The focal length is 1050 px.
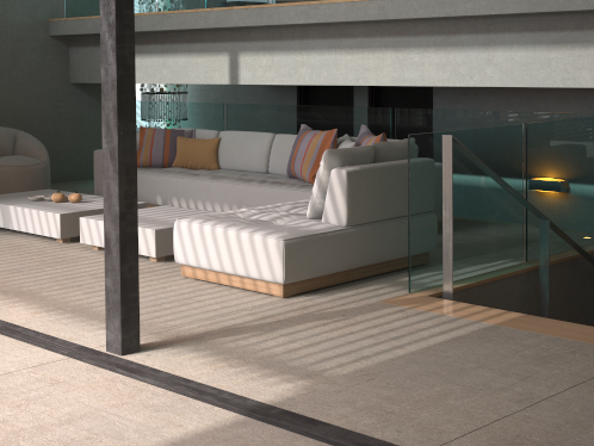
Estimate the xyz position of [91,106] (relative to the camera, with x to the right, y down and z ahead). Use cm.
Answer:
(-253, -142, 1277)

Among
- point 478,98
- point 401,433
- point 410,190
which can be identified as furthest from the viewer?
point 478,98

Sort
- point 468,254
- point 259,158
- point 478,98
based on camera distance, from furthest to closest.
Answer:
point 478,98 > point 259,158 > point 468,254

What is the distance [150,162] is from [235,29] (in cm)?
162

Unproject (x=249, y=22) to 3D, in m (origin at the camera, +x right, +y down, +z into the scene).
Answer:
(-0.44, -1.92, 9.98)

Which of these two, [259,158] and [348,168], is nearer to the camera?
[348,168]

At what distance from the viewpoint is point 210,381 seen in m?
4.86

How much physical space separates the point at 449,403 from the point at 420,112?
18.0 feet

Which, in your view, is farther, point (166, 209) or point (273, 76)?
point (273, 76)

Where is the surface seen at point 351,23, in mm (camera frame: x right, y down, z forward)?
(496, -1813, 9544)

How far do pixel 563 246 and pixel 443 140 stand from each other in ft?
6.59

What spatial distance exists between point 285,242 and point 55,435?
248 cm

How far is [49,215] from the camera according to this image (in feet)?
27.4

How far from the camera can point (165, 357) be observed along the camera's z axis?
5224 mm

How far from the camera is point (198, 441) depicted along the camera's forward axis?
416cm

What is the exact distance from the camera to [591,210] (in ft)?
27.4

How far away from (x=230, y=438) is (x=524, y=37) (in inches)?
206

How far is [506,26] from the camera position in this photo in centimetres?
852

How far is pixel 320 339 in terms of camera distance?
5.59m

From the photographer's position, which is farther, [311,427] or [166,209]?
[166,209]

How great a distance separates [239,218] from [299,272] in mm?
656

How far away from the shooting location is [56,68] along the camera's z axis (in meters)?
12.3

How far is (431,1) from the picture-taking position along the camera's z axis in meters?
8.61
